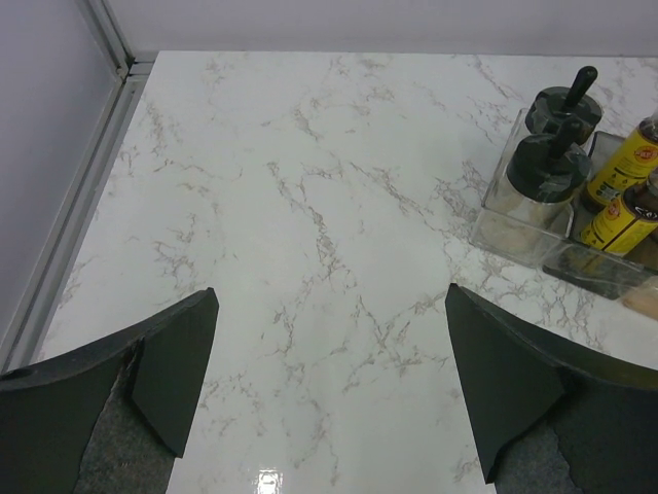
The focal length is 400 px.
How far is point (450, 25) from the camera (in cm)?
58.8
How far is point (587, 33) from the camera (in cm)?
60.1
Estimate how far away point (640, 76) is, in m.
0.582
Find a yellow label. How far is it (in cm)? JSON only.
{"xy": [615, 231], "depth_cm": 34.5}
